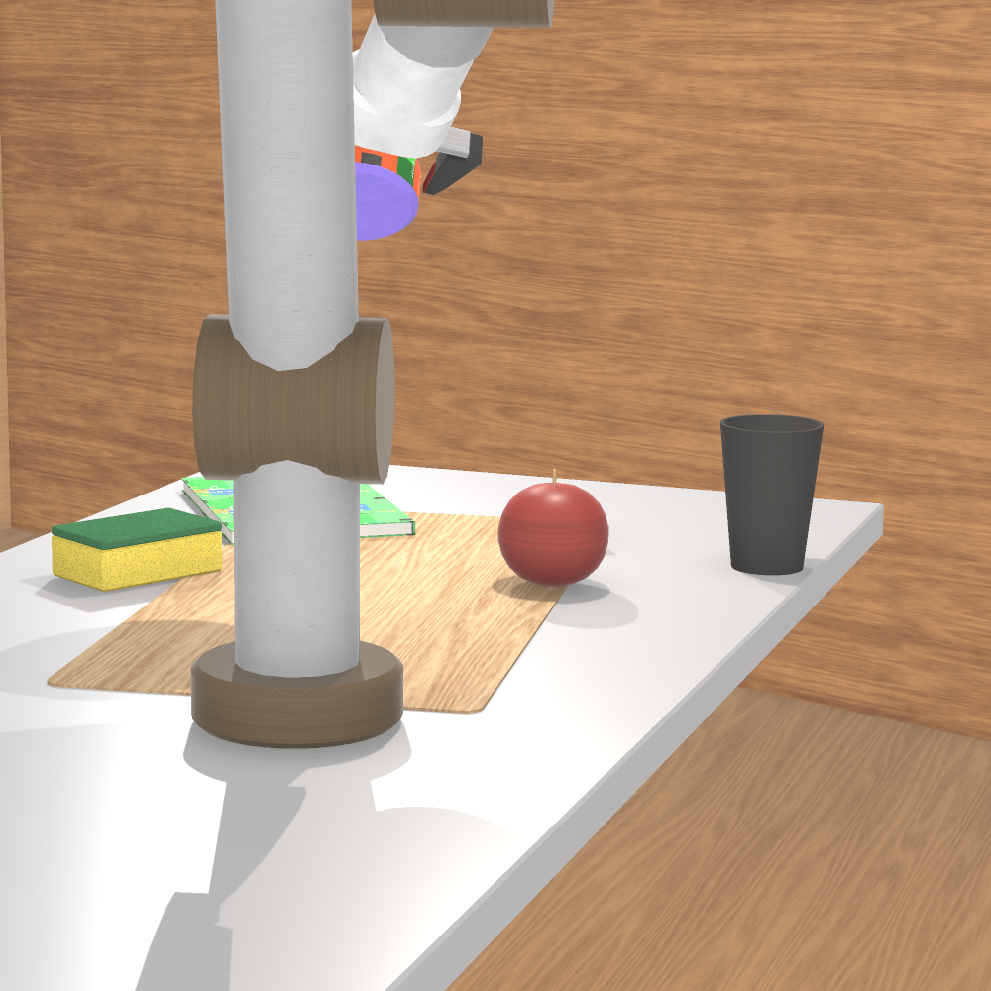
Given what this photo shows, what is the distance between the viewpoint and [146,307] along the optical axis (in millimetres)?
5440

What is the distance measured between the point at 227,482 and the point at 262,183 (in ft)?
2.481

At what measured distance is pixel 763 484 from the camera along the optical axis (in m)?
1.837

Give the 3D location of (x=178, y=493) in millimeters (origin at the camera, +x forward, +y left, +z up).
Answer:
(2118, 260, 2)

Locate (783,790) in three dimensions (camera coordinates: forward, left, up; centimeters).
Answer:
(403.9, -45.0, -46.1)

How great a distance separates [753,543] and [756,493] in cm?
3.8

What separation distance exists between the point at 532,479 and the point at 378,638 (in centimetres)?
55.0

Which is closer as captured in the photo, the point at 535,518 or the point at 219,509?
the point at 535,518

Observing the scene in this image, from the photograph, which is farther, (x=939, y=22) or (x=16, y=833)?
(x=939, y=22)

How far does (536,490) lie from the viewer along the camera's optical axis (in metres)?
1.792

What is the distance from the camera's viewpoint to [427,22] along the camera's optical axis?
1498 millimetres

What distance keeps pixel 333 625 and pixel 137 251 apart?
4.083 meters

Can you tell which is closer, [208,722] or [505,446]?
[208,722]

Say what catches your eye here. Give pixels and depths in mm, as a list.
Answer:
- sponge (136, 549): 1787 mm

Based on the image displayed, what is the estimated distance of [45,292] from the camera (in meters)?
5.635

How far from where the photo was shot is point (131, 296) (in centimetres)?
546.3

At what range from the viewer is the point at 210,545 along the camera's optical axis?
1.830 m

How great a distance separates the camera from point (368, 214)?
170.9 centimetres
